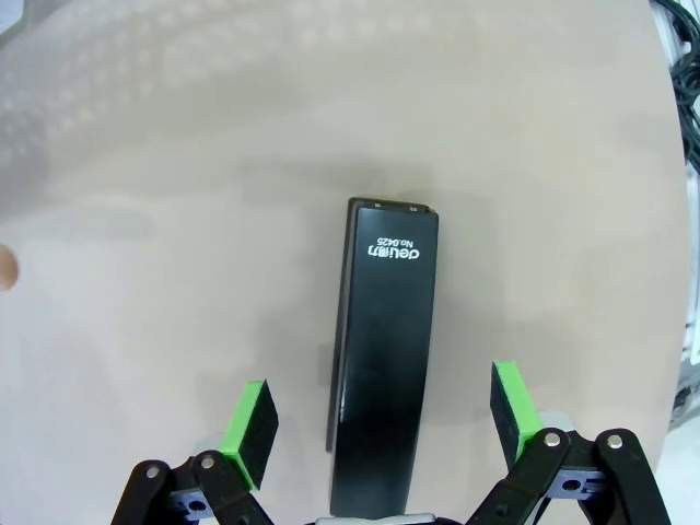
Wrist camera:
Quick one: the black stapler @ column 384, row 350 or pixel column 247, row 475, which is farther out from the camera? That's the black stapler @ column 384, row 350.
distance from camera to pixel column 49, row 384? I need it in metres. The depth is 0.179 metres.
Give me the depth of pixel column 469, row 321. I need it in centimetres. Depth: 17.2 centimetres.
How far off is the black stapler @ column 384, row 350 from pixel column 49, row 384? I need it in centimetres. That's roughly 20.0 centimetres.
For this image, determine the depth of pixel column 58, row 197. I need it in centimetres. 15.6 centimetres from the camera.
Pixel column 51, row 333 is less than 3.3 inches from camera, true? no
